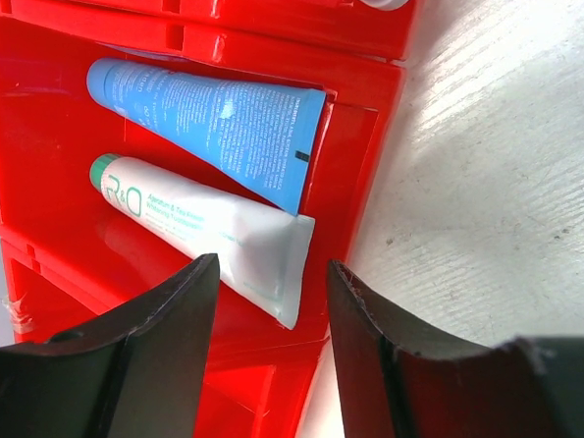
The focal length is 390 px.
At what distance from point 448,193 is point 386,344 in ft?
0.348

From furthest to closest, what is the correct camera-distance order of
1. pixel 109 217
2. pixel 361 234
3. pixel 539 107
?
pixel 109 217 → pixel 361 234 → pixel 539 107

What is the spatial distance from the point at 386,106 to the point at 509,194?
6.3cm

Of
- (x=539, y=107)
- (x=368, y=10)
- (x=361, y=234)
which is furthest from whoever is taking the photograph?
(x=361, y=234)

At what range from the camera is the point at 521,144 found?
0.466 feet

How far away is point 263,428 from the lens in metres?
0.182

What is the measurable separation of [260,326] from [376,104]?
0.095 m

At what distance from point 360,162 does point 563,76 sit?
74 mm

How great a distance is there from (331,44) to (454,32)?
59mm

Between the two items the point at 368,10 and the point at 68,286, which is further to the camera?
the point at 68,286

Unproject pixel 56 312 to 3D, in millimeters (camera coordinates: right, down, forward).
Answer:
(-142, 57, 227)

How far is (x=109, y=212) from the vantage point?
0.227 m

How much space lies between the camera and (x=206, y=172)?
0.214m

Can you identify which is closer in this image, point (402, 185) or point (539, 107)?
point (539, 107)

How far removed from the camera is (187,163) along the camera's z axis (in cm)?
22.0

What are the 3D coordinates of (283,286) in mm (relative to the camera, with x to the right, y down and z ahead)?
(-3, 25, 146)

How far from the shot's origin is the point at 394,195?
17.0cm

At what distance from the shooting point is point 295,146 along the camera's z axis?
0.129 meters

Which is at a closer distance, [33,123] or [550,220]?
[550,220]

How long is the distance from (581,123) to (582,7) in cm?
3.6

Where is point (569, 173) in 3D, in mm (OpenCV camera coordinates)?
(99, -16, 138)

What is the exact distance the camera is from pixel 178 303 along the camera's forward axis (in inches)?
3.79

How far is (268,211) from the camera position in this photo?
5.85 inches
